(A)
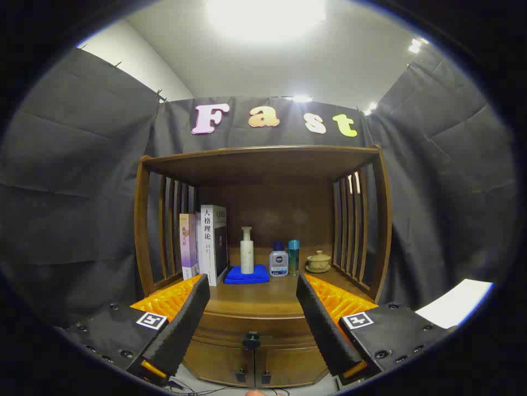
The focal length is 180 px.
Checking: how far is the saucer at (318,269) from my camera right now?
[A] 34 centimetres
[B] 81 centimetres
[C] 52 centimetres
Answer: C
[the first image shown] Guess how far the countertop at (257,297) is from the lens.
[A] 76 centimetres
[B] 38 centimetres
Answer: B
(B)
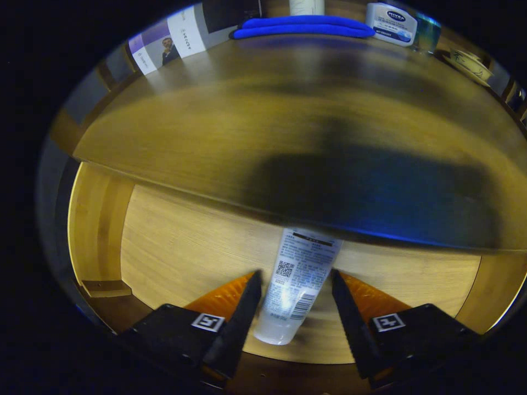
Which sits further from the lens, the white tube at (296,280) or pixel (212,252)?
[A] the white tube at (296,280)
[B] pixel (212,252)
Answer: B
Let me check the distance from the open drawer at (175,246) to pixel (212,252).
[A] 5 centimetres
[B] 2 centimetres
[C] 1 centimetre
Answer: A
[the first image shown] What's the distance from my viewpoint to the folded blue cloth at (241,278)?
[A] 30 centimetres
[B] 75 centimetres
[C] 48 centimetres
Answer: C
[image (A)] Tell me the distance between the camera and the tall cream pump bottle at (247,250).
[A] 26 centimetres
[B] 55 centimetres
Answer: B
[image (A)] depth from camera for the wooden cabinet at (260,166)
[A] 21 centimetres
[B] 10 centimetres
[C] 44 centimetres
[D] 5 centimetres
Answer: C
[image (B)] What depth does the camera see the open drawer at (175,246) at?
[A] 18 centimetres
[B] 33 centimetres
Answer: A
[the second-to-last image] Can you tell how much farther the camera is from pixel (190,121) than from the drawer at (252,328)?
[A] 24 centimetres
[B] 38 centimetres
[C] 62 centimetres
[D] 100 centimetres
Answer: D
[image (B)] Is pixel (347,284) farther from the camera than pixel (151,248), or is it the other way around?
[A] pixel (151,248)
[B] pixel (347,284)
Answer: A
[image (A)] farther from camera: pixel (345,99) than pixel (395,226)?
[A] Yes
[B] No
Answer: A
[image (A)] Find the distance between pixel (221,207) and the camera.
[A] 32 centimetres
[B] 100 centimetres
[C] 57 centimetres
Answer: C
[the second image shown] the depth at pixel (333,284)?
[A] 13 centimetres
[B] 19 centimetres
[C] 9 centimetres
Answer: A
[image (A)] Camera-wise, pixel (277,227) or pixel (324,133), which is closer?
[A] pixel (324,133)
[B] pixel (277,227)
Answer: B
